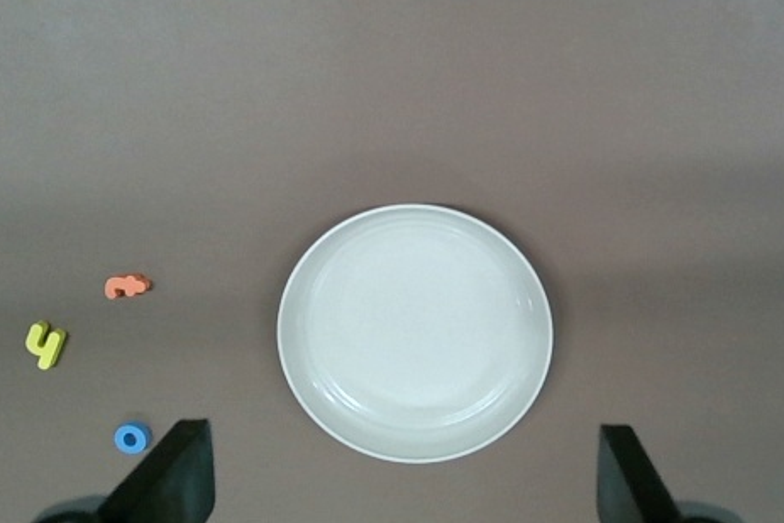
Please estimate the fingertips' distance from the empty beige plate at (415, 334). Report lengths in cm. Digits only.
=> 33.2
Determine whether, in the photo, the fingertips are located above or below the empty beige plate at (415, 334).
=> below
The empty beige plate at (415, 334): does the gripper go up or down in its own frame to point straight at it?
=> down
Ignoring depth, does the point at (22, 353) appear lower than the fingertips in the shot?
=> no
